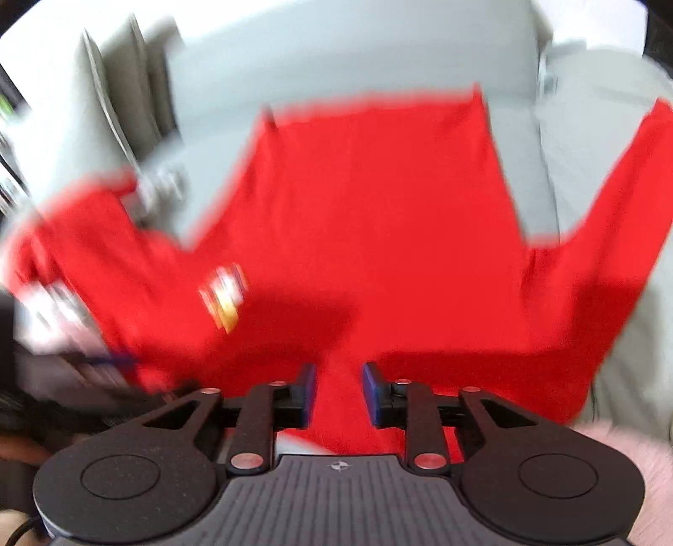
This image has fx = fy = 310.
[INFO] Distance (the surface at [448, 166], the shirt at [377, 210]): 112 mm
[INFO] depth to the shirt at [377, 210]: 312 mm
[INFO] measured depth of the surface at [519, 502]: 40 mm
[INFO] viewer distance to the surface at [448, 166]: 333 mm
